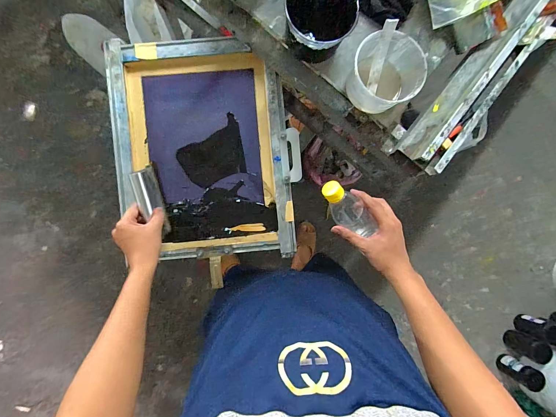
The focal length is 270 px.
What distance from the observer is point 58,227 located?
4.328 feet

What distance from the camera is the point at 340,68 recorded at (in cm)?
55.7

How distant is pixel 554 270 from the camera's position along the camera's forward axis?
61.82 inches

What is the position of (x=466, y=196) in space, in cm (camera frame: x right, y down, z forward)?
(99.7, -6.7, 145.1)

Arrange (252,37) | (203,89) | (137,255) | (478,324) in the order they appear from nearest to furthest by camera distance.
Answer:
(137,255) → (252,37) → (203,89) → (478,324)

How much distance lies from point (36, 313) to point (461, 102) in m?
1.82

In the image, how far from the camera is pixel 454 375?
1.181ft

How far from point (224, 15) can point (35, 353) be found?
1.68 metres

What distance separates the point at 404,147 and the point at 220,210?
43.5 centimetres

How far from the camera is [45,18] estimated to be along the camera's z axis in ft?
4.56

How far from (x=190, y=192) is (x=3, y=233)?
1.22 meters

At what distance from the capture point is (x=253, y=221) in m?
0.67

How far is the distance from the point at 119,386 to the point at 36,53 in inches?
62.65

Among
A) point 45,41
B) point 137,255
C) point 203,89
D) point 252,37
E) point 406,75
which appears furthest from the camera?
point 45,41

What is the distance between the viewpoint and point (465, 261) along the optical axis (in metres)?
1.49

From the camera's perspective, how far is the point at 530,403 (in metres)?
1.35

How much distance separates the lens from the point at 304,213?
53.64 inches

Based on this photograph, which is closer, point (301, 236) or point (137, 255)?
point (137, 255)

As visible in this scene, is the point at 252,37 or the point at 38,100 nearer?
the point at 252,37

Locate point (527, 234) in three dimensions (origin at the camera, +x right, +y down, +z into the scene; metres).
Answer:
(1.380, 0.142, 1.521)

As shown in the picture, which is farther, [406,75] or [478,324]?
[478,324]

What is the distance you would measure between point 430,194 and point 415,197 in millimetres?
79

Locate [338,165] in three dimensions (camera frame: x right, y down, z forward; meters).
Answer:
(0.260, -0.187, 1.168)
